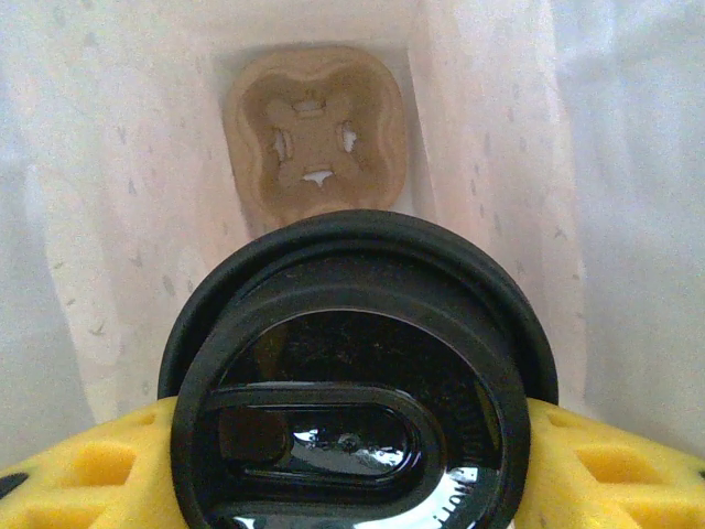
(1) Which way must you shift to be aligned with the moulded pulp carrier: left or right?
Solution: left
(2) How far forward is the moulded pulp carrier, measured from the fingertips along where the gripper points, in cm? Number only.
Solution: 24.1
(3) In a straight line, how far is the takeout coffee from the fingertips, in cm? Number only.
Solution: 2.3
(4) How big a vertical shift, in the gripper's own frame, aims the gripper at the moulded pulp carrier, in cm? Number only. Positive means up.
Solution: 2.5
